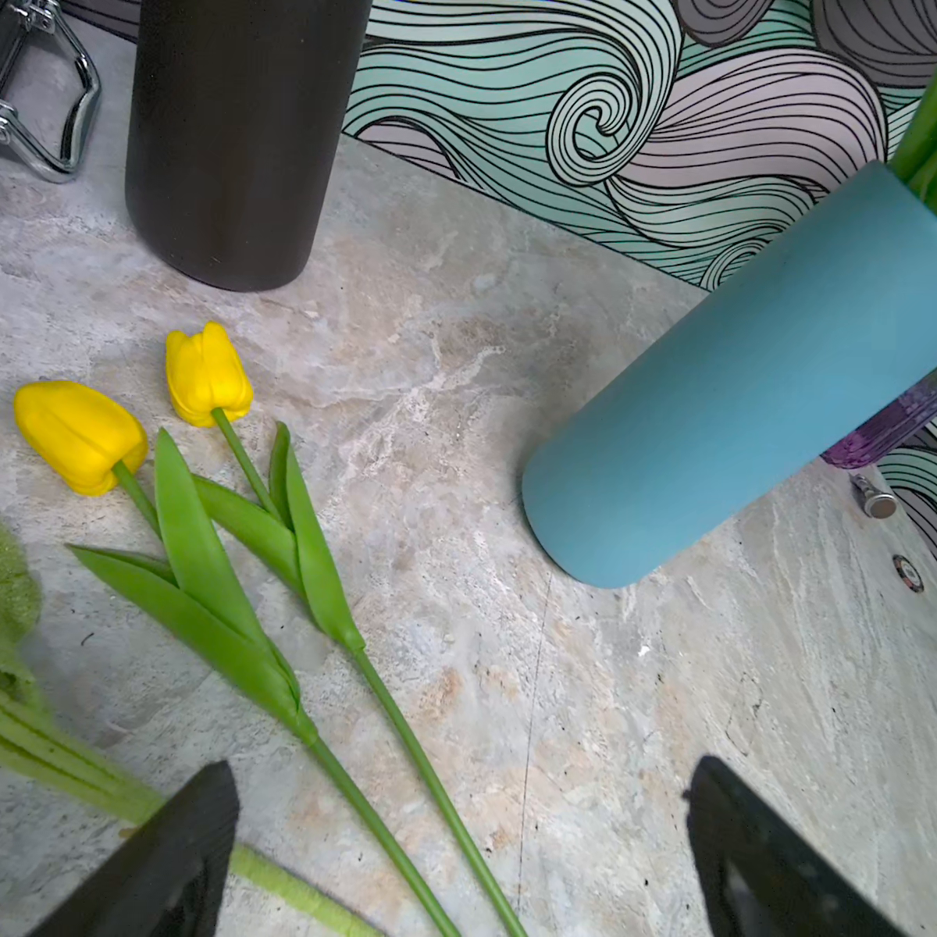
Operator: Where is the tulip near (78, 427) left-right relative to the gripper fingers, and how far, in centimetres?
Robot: left 14.7 centimetres
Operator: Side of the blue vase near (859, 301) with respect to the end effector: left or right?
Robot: right
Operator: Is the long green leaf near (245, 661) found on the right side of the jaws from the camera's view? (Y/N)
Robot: N
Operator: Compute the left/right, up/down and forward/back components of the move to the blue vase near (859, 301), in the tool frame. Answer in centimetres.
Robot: right 14.6 centimetres; up 5.5 centimetres; forward 13.7 centimetres
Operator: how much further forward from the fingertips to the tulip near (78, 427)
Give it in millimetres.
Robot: 126 millimetres
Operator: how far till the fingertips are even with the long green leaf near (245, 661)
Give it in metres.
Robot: 0.089 metres
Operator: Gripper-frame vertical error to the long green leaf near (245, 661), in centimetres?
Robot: down 6.2 centimetres
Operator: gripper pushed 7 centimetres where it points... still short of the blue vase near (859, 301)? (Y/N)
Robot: Y
